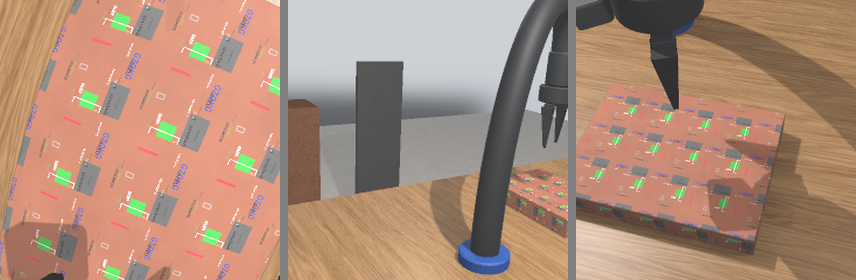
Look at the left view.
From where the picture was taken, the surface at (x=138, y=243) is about 207 millimeters away.
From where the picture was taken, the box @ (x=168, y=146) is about 197 millimeters away.
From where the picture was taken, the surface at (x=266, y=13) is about 180 millimeters away.
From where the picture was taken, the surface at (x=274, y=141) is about 187 millimeters away.
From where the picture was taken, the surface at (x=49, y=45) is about 243 millimeters away.
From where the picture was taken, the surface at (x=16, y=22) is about 246 millimeters away.
